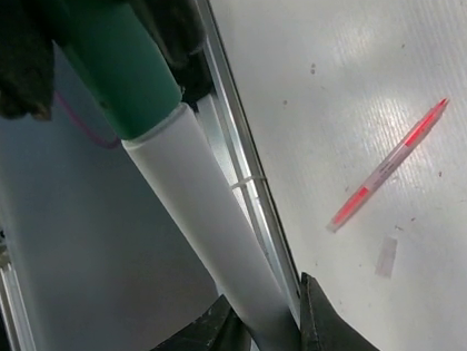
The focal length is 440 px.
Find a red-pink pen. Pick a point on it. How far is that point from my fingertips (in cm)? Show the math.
Where the fingertips would meet: pixel (275, 285), depth ≈ 14.9 cm
Red-pink pen: pixel (405, 148), depth ≈ 35.7 cm
Forward = object depth - fingertip depth = 35.7 - 14.9 = 20.8 cm
Right of the fingertips ≈ 9.9 cm
Down from the fingertips ≈ -8.5 cm
Total distance = sqrt(forward^2 + right^2 + down^2) = sqrt(20.8^2 + 9.9^2 + (-8.5)^2) = 24.6 cm
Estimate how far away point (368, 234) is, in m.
0.385
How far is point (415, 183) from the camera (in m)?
0.359
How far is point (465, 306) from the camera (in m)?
0.346
